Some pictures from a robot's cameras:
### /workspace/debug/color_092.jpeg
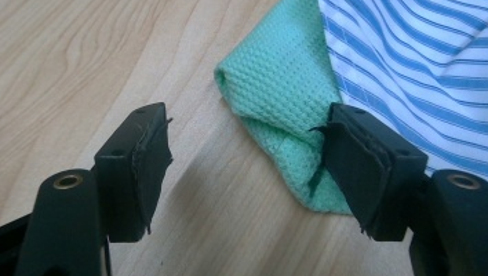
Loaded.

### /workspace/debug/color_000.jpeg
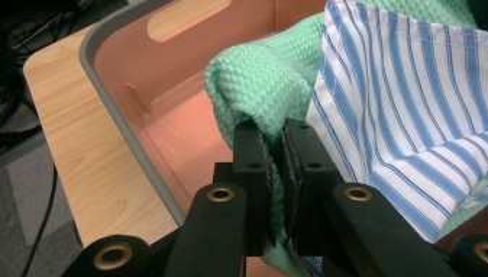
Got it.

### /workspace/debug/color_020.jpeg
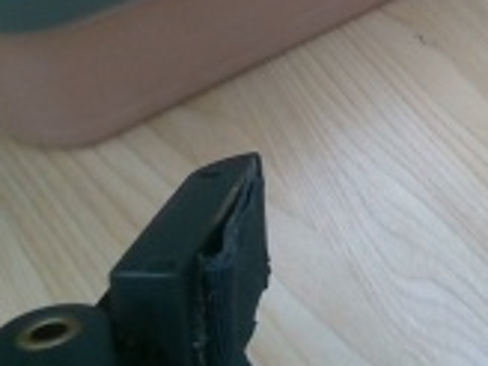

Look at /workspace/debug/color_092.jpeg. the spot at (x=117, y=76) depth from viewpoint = 5.3 inches
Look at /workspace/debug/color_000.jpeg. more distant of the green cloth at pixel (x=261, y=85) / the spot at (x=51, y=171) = The spot at (x=51, y=171)
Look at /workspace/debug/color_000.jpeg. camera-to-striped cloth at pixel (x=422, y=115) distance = 5.0 inches
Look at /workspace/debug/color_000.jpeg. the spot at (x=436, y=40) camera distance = 4.7 inches
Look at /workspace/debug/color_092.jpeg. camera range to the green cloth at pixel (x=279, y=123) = 3.7 inches
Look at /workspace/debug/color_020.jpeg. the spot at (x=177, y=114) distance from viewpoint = 10.3 inches
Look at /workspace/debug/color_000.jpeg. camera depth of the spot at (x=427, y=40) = 4.7 inches
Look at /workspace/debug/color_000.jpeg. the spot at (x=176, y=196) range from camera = 6.3 inches
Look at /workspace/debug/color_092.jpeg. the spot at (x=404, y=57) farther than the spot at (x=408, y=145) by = 1.6 inches
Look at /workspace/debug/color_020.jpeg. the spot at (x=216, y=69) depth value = 10.1 inches
